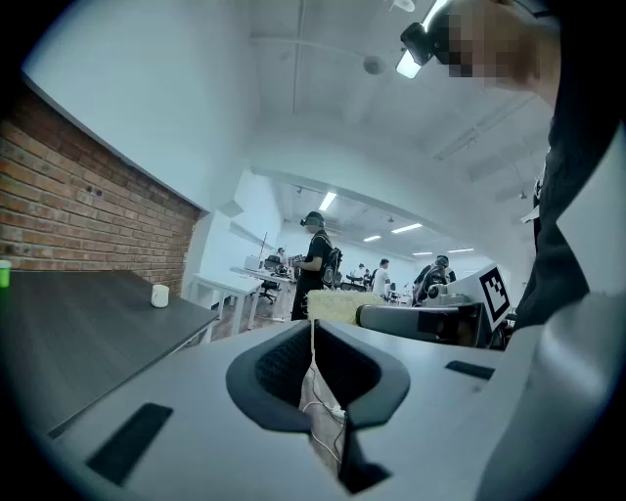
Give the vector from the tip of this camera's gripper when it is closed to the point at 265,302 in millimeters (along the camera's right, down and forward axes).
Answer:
(-1248, 1368, 3499)

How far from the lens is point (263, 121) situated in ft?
5.874

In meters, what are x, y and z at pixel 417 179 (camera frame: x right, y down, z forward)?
(1.724, -1.143, 2.040)

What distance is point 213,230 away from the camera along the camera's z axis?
1571mm

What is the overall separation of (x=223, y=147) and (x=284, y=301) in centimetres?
355.2

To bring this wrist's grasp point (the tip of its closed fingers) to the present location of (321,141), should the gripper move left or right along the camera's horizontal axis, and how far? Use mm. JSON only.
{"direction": "right", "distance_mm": 106}

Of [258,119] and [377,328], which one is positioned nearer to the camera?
[377,328]

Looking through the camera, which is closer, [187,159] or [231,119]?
[187,159]

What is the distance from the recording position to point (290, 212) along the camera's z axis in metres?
4.710

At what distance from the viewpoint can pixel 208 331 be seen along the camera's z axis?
27.48 inches

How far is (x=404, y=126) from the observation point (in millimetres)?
1819

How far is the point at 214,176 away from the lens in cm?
133.7

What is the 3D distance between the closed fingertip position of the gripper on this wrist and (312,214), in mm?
1718

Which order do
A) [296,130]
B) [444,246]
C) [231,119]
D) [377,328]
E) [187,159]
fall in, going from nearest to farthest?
1. [377,328]
2. [187,159]
3. [231,119]
4. [296,130]
5. [444,246]

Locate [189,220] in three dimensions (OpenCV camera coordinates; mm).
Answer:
(-1349, -300, 1322)

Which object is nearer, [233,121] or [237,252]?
[233,121]

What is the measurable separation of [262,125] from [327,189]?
140.8cm

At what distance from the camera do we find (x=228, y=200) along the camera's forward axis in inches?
59.92

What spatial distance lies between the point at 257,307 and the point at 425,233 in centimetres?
550.8

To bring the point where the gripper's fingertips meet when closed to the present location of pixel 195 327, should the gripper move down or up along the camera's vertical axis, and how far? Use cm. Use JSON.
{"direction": "down", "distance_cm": 31.1}

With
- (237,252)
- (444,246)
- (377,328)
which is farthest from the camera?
(444,246)

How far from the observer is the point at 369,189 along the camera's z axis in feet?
6.231

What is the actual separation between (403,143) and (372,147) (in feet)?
2.424

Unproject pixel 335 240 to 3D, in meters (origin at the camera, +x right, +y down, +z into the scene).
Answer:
(0.723, -0.255, 4.690)

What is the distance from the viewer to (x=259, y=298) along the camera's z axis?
3.760m

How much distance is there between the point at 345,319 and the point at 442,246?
619.7 centimetres

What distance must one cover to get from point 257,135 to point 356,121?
62.07 inches
